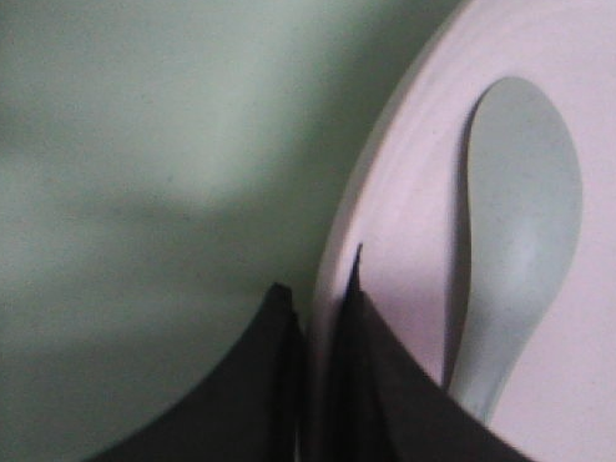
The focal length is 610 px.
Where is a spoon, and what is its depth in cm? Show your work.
Pixel: (524, 172)
Opposite edges: (510, 368), (531, 84)
Span in the image = sqrt((531 - 510)^2 + (368 - 84)^2) = 285 px
Real span ≈ 7.6 cm
Distance from the camera = focal length * real span / span in the image = 610 * 7.6 / 285 = 16.3 cm
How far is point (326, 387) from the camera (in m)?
0.110
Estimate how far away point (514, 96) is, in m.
0.159
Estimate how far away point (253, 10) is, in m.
0.141
